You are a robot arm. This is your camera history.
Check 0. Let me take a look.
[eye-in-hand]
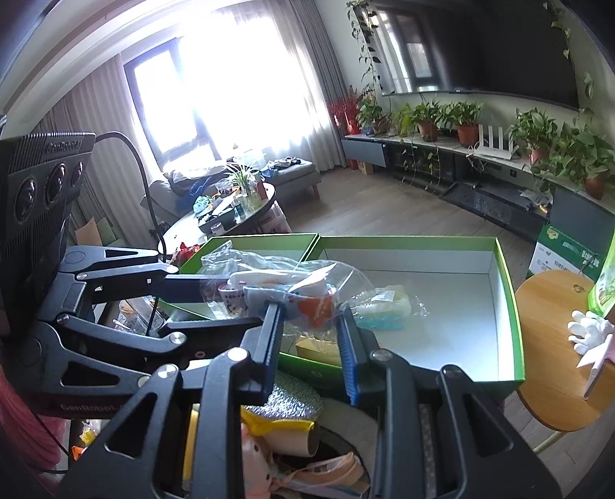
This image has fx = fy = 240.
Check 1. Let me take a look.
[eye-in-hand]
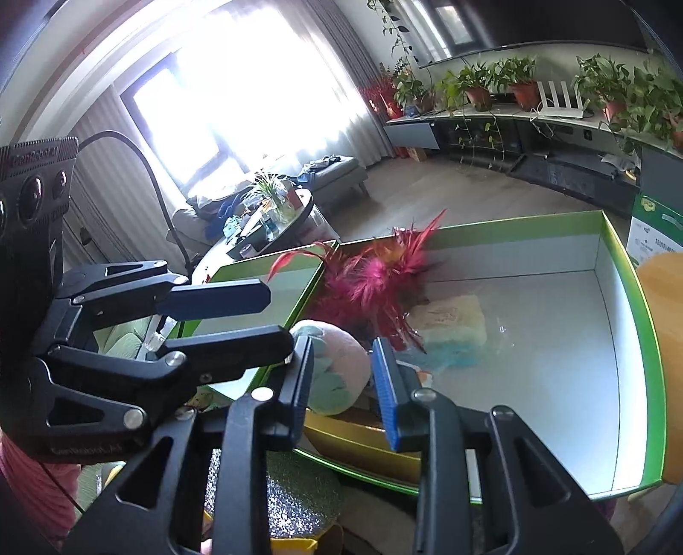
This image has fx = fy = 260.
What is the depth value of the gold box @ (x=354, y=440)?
0.139 m

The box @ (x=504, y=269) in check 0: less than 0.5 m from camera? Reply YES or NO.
YES

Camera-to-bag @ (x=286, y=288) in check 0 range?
0.122 m

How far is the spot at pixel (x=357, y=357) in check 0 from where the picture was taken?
0.076 m

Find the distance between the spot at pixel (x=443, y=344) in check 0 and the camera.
0.236 m

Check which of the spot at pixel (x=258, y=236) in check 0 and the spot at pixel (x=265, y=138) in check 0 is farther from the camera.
the spot at pixel (x=265, y=138) in check 0

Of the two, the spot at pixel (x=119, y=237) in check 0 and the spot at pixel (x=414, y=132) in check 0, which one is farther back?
the spot at pixel (x=119, y=237) in check 0

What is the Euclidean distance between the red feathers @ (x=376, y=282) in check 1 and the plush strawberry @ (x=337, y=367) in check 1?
0.083 m

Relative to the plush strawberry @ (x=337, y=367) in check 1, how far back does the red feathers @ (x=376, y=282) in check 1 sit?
0.056 m

